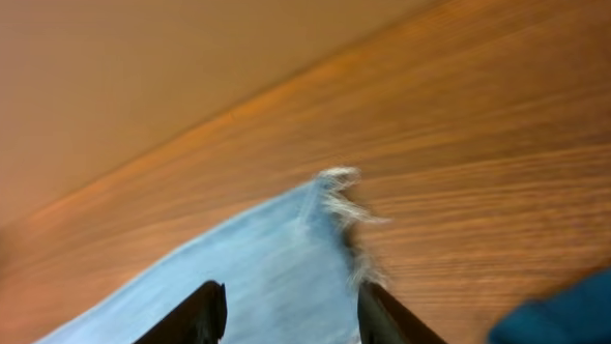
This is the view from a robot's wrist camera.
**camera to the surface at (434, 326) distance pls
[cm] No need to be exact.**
About 15 cm

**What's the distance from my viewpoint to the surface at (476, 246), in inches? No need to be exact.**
About 6 in

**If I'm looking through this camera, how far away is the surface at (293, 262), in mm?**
About 212 mm

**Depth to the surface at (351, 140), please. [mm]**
About 217 mm

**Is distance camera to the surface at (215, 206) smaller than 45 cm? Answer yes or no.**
Yes

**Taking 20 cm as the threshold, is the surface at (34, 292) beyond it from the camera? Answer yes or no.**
Yes

